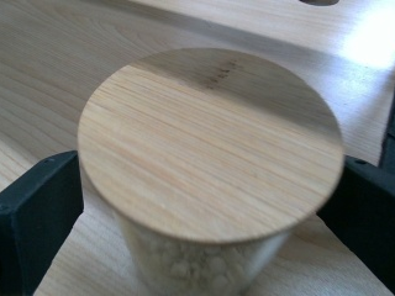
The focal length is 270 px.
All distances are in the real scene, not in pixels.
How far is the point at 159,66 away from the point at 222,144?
0.123 feet

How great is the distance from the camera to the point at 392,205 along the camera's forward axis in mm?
70

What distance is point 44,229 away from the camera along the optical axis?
68 millimetres

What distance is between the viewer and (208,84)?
0.267 ft

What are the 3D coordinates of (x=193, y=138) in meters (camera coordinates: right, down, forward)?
(-0.001, -0.002, 0.067)

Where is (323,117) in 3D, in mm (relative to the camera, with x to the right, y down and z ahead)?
(33, -8, 74)

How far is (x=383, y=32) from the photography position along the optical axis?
279 millimetres

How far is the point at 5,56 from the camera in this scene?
9.17 inches

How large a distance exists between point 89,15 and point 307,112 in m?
0.29

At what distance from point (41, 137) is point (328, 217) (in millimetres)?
171

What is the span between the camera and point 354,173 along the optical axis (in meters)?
0.08

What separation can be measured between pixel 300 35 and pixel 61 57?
229mm

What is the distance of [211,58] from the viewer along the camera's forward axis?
90mm

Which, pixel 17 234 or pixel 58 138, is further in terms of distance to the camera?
pixel 58 138

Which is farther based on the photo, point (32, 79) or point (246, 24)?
point (246, 24)

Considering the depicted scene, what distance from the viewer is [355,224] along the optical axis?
0.08m

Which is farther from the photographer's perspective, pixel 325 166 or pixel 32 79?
pixel 32 79
